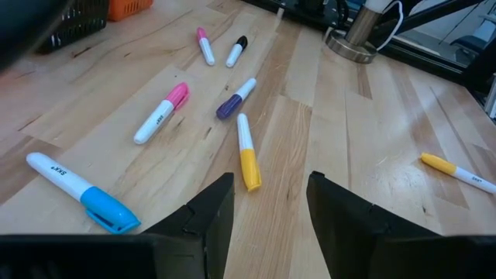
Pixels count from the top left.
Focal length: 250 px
**please estimate depth for the pink-capped marker at (202, 38)**
33.3 centimeters

**Give me the fingertip distance to the blue-capped marker at (228, 107).**
15.0 centimeters

**Sideways and up-down adjustment to point the claw at the pink-capped marker at (202, 38)?**
Left 7.4 centimeters, up 7.1 centimeters

